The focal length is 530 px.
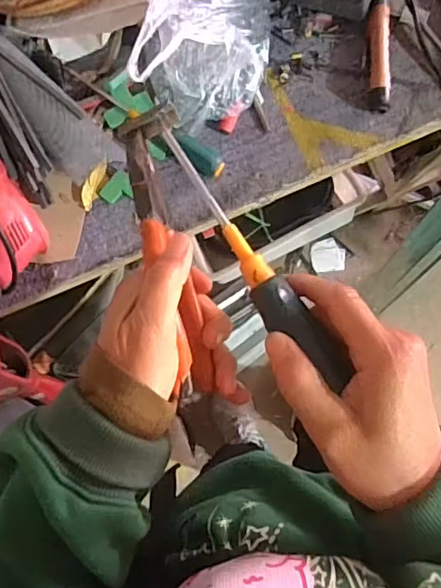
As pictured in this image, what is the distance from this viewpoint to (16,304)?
2.118 feet

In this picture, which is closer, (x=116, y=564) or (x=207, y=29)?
(x=116, y=564)

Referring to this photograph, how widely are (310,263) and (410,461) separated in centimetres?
112.6

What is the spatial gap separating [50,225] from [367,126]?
1.323 ft

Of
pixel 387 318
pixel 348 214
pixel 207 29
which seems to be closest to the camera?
pixel 207 29

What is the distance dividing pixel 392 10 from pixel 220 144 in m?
0.26

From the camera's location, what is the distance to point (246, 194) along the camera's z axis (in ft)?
2.08

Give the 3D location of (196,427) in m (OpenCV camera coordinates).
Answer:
(-0.062, 0.341, 1.369)

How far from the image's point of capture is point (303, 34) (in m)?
0.64

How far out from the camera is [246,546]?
370 mm

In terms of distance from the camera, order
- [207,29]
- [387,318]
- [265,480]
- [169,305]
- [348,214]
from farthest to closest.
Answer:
[387,318]
[348,214]
[207,29]
[265,480]
[169,305]

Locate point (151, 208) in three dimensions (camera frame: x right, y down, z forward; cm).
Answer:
(-4.3, -5.3, 32.3)

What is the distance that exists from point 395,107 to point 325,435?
19.29 inches

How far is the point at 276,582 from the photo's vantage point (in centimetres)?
27.0

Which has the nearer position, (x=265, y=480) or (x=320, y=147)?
(x=265, y=480)

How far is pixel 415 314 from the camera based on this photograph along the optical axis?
1.33 m

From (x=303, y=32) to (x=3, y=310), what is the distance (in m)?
0.51

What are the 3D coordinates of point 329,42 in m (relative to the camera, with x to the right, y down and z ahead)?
(0.134, -0.309, 0.638)

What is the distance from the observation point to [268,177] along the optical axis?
2.088ft

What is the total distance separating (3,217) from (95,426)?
399 mm

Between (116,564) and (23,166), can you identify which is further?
(23,166)

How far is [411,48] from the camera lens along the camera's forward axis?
636 mm

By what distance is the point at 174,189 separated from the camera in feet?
2.09
